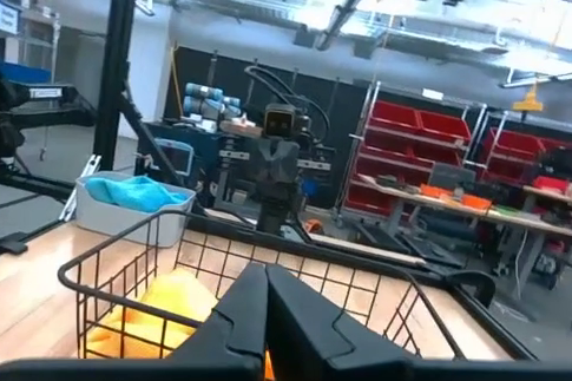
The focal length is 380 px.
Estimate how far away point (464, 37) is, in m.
3.834
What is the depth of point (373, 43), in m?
4.024
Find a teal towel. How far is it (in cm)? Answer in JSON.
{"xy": [137, 194], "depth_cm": 63.0}
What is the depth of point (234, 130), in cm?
268.0
